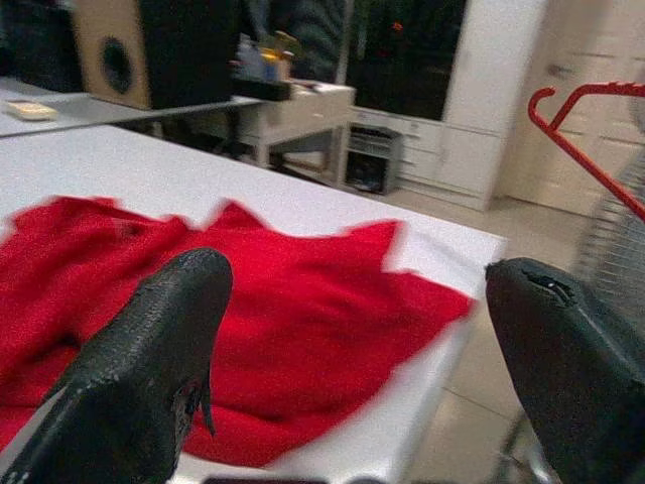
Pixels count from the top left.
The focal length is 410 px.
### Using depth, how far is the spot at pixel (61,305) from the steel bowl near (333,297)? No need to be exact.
I can't find the steel bowl in this picture.

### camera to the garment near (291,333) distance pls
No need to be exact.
21 centimeters

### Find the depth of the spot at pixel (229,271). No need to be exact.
10 centimeters

